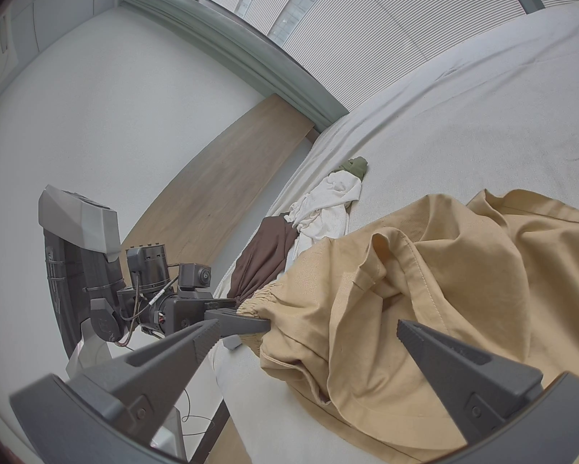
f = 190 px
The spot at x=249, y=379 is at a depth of 29 cm.
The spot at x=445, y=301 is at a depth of 10 cm.
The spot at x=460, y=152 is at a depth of 20 cm.
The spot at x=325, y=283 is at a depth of 19 cm.
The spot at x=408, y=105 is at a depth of 42 cm.
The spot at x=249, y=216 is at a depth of 97 cm.
